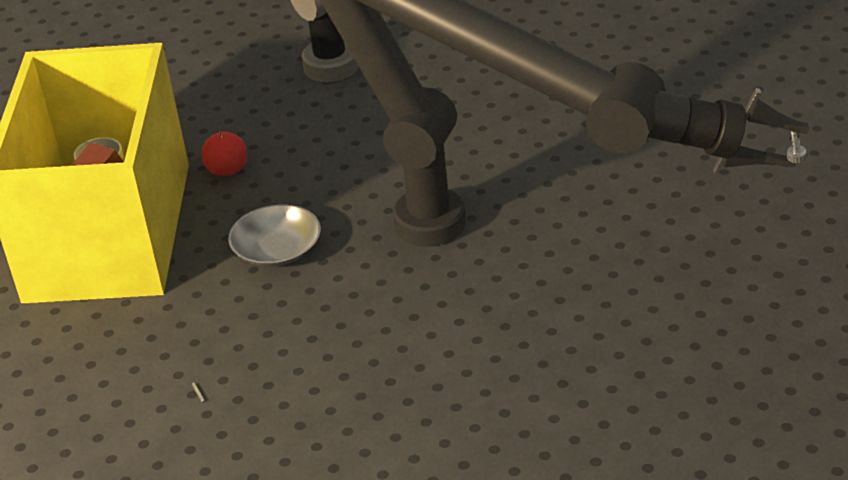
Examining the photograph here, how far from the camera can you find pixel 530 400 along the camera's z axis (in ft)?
6.640

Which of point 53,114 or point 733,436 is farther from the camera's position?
point 53,114

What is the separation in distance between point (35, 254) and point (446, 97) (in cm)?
59.7

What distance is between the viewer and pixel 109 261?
220.3 centimetres

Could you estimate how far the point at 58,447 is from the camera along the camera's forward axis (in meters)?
2.029

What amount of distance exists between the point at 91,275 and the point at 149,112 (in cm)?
23.7

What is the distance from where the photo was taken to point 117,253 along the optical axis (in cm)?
219.3

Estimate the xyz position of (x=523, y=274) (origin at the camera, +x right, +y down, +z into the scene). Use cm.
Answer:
(13.6, 4.7, 221.1)

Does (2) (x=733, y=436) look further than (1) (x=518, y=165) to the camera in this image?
No

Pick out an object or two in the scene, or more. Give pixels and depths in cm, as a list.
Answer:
- bolt (796,150): 199.8 cm

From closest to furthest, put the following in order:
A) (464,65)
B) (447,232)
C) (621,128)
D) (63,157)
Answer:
(621,128) → (447,232) → (63,157) → (464,65)

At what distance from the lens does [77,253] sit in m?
2.194

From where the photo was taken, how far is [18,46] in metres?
2.781

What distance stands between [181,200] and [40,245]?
27.6 cm

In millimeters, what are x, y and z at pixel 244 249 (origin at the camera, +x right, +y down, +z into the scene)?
(-253, 13, 2287)

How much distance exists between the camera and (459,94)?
255.8 cm

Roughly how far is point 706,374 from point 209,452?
62.8cm

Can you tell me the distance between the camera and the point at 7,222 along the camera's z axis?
2160 mm
